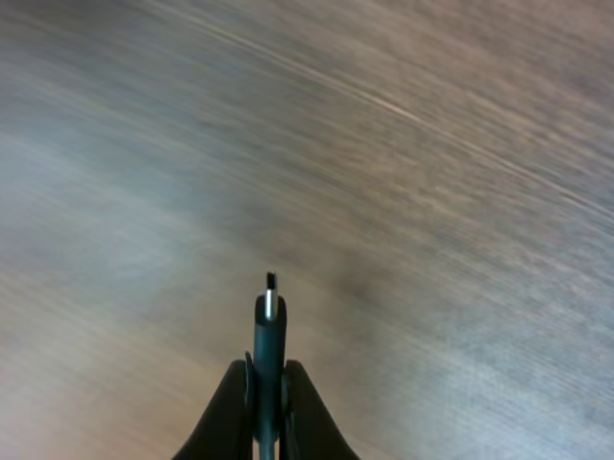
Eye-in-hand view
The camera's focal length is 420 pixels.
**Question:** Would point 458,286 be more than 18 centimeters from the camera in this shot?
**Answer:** no

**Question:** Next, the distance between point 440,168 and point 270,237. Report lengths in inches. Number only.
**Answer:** 1.5

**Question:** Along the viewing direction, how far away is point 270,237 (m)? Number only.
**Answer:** 0.095

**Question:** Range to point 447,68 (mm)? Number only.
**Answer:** 76

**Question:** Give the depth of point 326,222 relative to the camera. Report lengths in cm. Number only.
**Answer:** 9.1

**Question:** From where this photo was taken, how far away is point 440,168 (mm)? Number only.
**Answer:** 83

